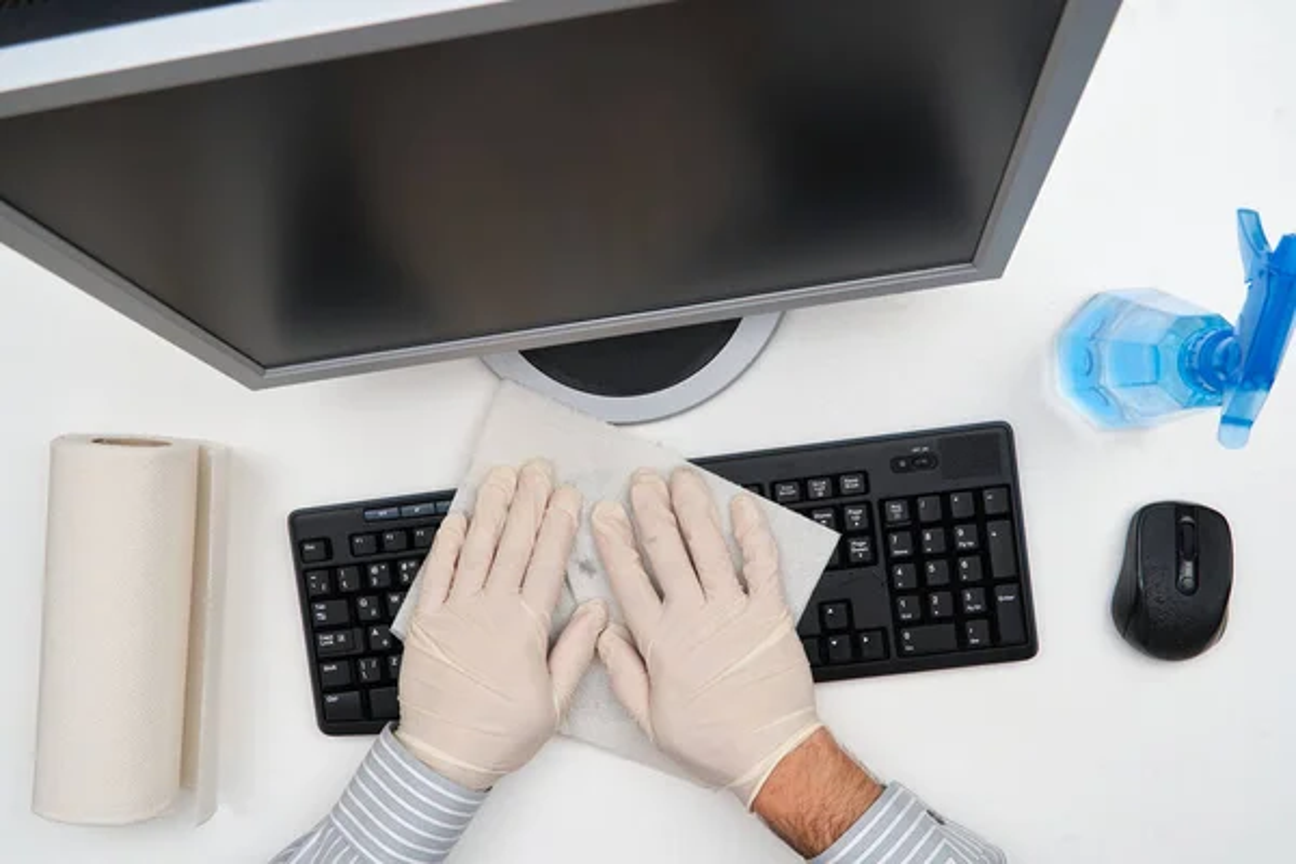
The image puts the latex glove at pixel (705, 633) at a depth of 107.2 centimeters.
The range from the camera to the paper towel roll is 104.4 centimeters.
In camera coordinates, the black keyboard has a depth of 107.5 centimeters.
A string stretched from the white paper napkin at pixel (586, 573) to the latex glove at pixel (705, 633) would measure 8.5 centimeters.
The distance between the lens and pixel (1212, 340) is 96.6 centimeters.
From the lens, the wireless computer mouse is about 104.7 centimeters away.
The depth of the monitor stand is 109.2 centimeters.
